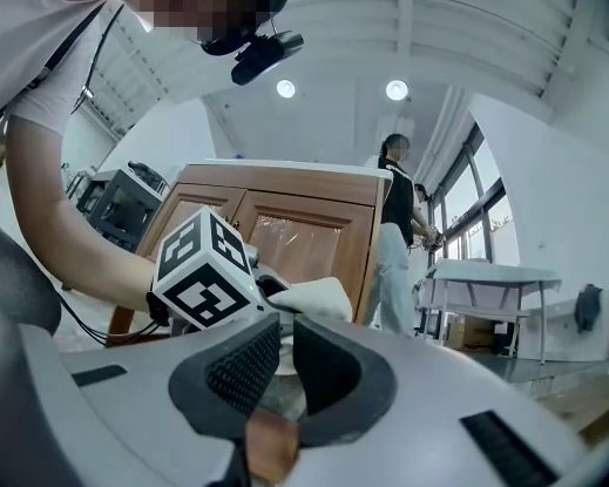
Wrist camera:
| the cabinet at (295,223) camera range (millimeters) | 347 |
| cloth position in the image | (312,297) |
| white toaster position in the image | Not visible |
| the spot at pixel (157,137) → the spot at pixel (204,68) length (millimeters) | 1788 |
